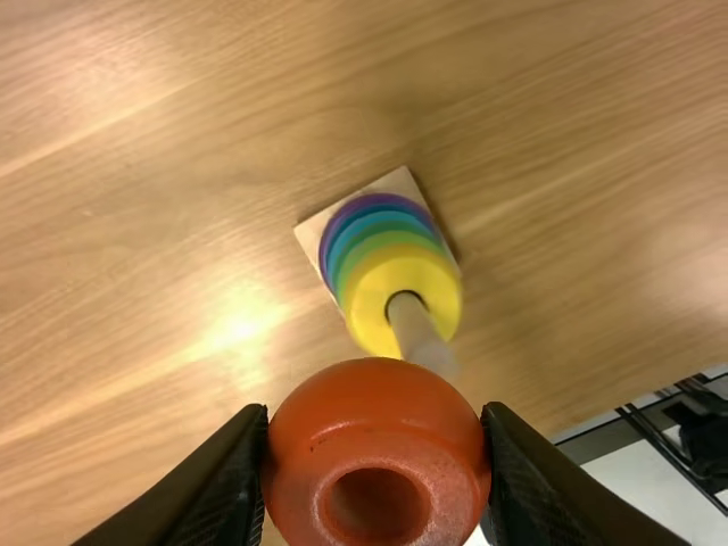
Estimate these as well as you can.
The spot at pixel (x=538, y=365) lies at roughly 0.34 metres from the camera.
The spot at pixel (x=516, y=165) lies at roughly 0.30 metres from the camera.
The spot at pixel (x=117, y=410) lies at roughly 0.33 metres from the camera.
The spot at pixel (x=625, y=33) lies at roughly 0.29 metres from the camera.
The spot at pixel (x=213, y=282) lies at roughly 0.31 metres from the camera.
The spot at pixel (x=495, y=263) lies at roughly 0.32 metres from the camera.
